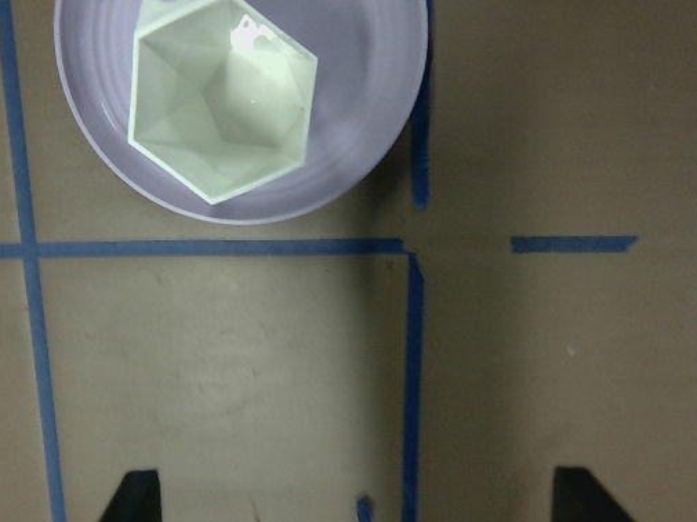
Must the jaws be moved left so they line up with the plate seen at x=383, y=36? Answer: No.
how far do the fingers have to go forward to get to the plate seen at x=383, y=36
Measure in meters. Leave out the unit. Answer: 0.208
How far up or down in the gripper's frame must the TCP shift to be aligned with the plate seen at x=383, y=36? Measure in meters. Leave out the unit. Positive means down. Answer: -0.152
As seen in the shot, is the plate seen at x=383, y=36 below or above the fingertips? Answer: Above.
